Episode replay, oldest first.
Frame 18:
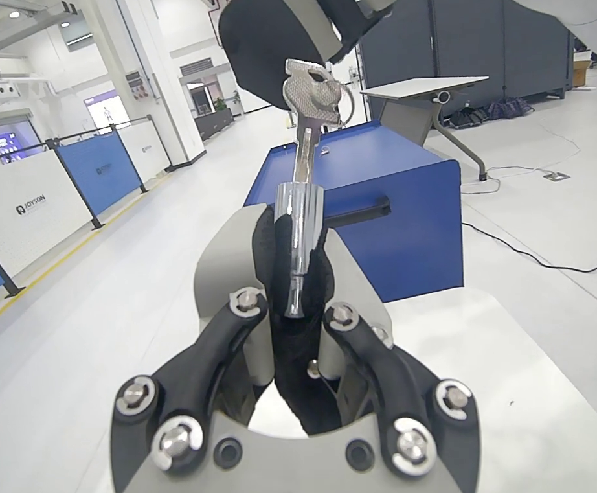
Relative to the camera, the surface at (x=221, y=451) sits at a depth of 0.2 feet.
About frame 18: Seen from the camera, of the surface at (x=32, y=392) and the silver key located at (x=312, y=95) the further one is the surface at (x=32, y=392).
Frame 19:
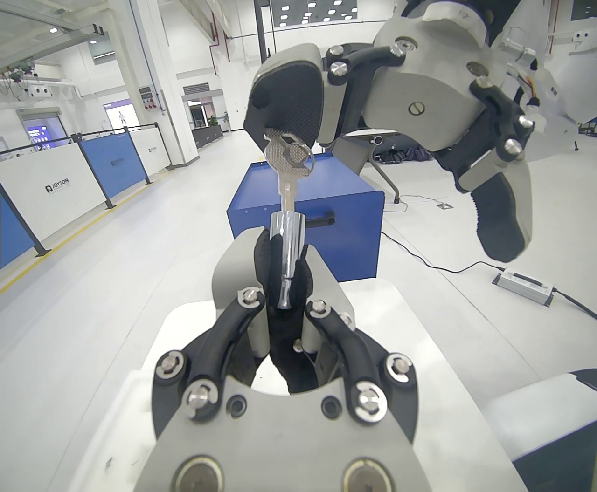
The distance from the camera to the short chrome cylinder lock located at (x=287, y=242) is 0.4 feet.
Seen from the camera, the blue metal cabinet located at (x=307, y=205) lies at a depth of 1.9 feet.
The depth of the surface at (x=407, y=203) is 8.1 feet.
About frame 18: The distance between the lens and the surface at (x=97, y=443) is 3.8 feet.
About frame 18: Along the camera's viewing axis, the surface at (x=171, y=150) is 19.9 feet out.
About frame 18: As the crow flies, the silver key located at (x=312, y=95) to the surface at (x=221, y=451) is 0.4 feet.
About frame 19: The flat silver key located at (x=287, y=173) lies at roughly 0.4 feet from the camera.
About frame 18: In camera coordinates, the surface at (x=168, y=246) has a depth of 9.1 feet.
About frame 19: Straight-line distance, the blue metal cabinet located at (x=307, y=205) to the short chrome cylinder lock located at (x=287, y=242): 1.5 feet.
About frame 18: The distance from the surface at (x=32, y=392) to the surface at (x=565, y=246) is 9.2 feet.
